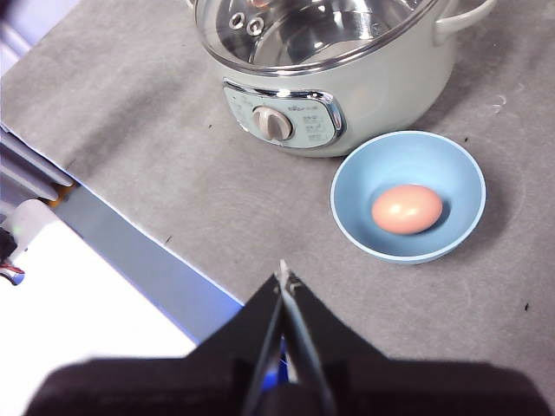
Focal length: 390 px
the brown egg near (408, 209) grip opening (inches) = 2.3
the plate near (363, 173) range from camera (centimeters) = 36.7
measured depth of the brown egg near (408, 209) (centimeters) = 33.2
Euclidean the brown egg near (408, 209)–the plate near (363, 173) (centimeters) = 5.7
